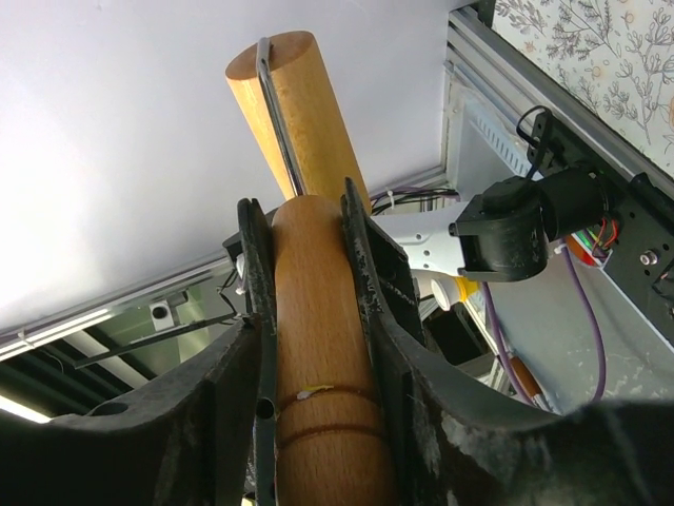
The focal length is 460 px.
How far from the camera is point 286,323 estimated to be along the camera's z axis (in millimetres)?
130

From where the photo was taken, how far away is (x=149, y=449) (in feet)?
0.159

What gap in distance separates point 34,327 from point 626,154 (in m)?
0.889

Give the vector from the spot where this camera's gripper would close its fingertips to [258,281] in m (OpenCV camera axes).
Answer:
(-0.019, -0.010, 0.002)

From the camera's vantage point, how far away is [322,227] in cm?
15.8

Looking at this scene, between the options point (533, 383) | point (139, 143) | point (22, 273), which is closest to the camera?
point (139, 143)

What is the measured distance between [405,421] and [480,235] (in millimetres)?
360

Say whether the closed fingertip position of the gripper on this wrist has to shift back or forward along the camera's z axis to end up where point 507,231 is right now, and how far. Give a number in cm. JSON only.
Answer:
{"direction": "forward", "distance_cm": 25.7}

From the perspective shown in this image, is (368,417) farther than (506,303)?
No

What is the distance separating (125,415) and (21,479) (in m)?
0.028

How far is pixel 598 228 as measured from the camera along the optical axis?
468mm

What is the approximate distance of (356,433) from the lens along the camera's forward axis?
0.343 feet

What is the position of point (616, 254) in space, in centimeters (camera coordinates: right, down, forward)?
(27.9, 0.2, 46.5)

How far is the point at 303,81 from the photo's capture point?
0.623 feet

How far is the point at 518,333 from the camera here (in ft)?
2.578

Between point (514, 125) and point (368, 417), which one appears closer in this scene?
point (368, 417)

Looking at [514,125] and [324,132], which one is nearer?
[324,132]

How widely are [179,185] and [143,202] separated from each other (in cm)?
6.0

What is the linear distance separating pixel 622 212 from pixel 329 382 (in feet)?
1.383

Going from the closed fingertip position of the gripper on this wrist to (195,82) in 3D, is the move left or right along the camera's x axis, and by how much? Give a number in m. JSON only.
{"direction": "left", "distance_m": 0.166}

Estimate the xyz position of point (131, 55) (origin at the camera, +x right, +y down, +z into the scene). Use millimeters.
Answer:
(-230, -220, 498)

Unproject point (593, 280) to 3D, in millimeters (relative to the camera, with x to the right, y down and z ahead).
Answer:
(290, 32, 526)

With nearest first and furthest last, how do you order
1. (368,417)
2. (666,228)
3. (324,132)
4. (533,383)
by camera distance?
(368,417) < (324,132) < (666,228) < (533,383)

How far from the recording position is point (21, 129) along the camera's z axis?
0.515 metres

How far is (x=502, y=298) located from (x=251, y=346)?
743 millimetres

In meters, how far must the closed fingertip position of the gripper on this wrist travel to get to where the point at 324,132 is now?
0.090

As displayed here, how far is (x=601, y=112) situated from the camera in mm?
424
